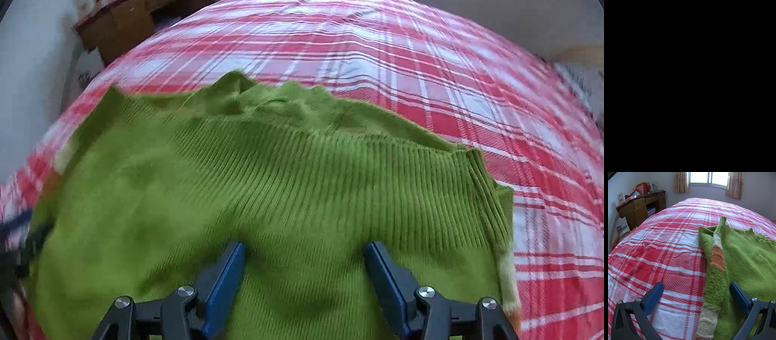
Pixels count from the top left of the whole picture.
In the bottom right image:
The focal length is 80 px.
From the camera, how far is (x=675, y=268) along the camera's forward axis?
0.116 metres

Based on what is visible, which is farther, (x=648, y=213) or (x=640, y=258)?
(x=648, y=213)

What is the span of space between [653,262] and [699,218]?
0.725 ft

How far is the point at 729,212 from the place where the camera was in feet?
1.396

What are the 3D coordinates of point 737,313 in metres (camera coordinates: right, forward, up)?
(0.057, 0.067, -0.072)

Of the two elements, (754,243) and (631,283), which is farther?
(754,243)

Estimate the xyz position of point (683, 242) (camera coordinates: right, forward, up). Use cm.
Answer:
(-1.7, 15.9, 2.7)

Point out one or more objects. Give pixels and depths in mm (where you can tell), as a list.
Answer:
- striped sleeve (714, 275): 90 mm
- cluttered desk (641, 206): 940 mm
- bed (659, 249): 142 mm
- sweater (753, 262): 117 mm
- window (708, 178)

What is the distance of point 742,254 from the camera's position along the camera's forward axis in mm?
125

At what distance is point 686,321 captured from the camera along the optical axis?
0.225 feet

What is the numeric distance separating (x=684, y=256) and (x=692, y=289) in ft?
0.192

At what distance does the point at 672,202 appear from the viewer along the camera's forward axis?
164.4cm

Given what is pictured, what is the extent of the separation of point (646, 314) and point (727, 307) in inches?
3.61

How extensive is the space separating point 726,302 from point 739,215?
556 millimetres

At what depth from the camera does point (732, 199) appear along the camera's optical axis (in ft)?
4.317

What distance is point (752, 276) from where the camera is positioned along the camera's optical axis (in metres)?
0.096

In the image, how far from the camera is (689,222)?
0.232m

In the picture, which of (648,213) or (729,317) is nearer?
(729,317)
